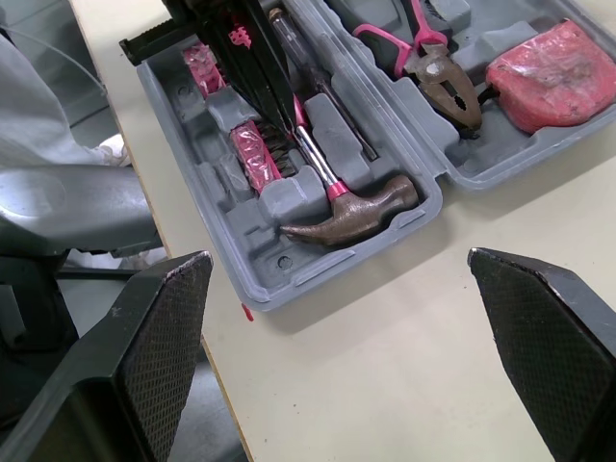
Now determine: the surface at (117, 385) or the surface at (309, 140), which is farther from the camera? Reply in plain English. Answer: From the camera's viewpoint, the farther of the surface at (117, 385) and the surface at (309, 140) is the surface at (309, 140).
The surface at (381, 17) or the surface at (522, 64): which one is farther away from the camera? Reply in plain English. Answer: Measured from the camera, the farther of the surface at (381, 17) and the surface at (522, 64) is the surface at (381, 17).
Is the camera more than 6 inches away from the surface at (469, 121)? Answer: yes
